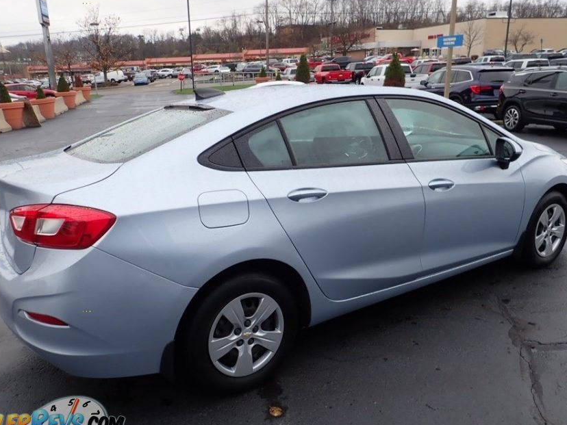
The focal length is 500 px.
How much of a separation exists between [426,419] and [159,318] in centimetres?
145

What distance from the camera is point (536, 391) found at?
277cm

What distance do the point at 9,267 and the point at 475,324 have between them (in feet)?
9.74

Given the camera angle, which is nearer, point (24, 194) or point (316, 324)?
point (24, 194)

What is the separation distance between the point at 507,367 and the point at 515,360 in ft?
0.36

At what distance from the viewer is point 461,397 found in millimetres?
2718

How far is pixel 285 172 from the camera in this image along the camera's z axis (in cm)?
281

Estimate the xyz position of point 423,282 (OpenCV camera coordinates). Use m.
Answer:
(0.97, 0.49, 3.45)

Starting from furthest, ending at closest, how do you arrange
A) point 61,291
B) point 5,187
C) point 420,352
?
point 420,352 → point 5,187 → point 61,291

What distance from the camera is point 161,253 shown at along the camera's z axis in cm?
233

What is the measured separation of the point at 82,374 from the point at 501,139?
128 inches

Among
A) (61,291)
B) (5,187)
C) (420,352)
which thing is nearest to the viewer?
(61,291)

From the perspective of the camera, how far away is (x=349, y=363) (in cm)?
307

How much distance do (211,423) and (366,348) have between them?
3.79 feet

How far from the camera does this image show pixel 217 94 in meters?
3.60

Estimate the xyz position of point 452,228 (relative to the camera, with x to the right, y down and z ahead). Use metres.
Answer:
(1.18, 0.12, 3.49)

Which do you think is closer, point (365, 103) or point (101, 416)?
point (101, 416)

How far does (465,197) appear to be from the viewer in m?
3.50

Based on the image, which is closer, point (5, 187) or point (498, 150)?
point (5, 187)

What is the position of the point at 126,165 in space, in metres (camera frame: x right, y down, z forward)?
(-0.81, -0.24, 2.55)

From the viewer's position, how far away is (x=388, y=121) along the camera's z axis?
131 inches

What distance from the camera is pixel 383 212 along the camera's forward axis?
10.1 feet

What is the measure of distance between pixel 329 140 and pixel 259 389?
5.09 feet
